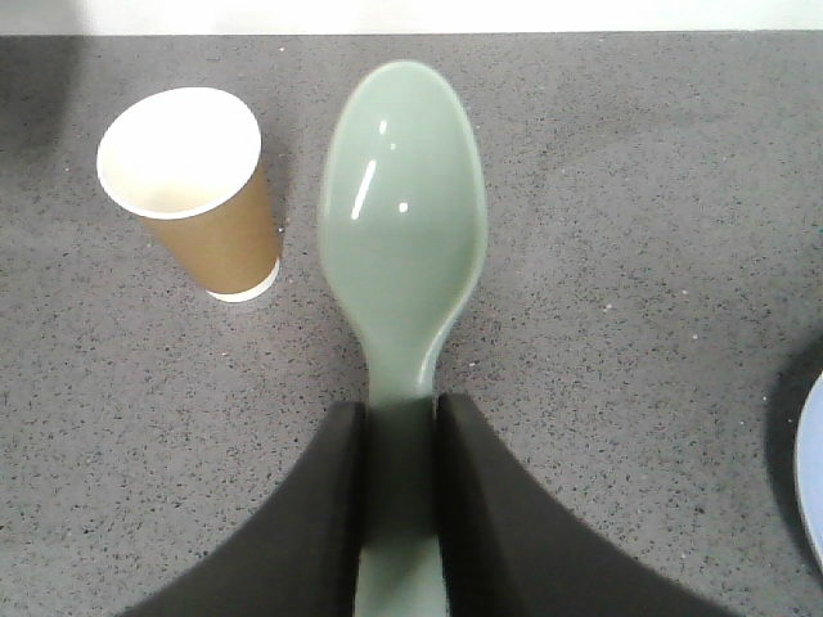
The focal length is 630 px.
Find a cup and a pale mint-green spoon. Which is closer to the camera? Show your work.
Cup: at (178, 157), depth ≈ 39.1 cm
Pale mint-green spoon: at (401, 217), depth ≈ 15.9 cm
Comparison: 15.9 < 39.1
Closer to the camera: pale mint-green spoon
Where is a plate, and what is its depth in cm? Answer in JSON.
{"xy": [810, 429], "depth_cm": 37.0}
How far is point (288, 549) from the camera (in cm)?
7.0
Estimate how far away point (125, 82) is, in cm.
56.0
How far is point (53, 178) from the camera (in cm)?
51.0
